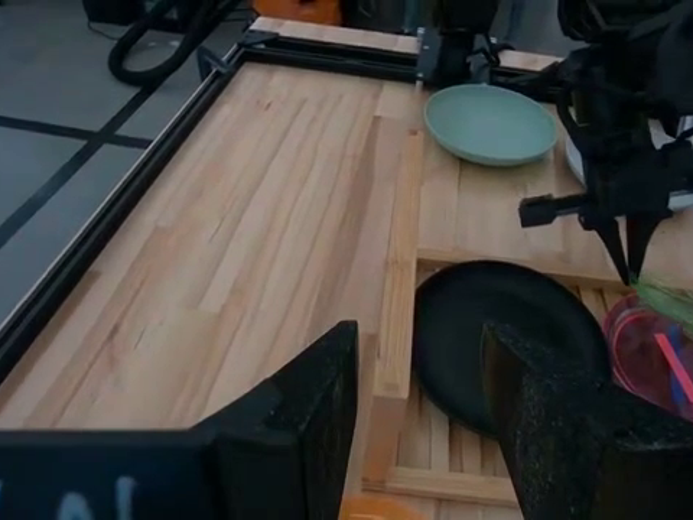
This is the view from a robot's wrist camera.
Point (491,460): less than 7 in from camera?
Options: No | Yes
No
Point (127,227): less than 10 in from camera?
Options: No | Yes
No
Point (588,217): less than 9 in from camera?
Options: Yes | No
No
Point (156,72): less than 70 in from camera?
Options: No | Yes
No
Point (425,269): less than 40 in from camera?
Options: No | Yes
Yes
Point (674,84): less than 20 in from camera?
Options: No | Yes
Yes
